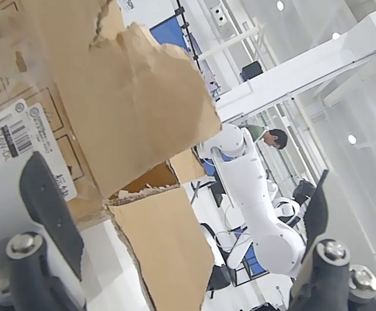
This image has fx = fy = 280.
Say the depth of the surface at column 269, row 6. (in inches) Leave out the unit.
250.7
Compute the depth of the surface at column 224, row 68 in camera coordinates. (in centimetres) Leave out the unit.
647.4
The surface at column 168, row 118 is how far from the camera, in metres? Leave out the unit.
0.142
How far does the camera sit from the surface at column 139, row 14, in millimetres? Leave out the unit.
3033
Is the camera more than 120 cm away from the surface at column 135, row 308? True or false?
False.
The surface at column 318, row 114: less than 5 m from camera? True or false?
False.
